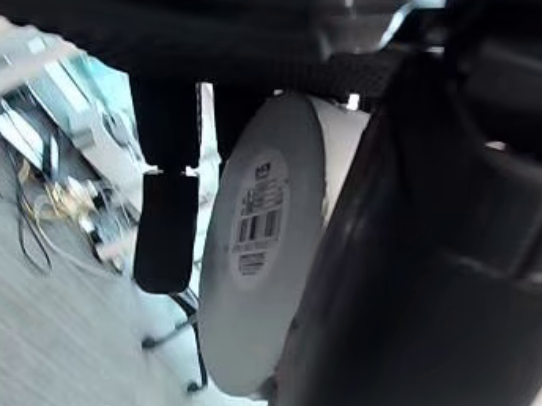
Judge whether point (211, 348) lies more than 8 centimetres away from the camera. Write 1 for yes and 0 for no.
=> 1
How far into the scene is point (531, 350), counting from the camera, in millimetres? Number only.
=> 60
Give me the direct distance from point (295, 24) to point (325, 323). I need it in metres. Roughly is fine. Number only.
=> 0.04
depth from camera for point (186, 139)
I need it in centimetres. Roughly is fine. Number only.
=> 15
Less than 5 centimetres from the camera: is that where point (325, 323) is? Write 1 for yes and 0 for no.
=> 0
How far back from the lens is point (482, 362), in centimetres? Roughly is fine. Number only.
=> 6
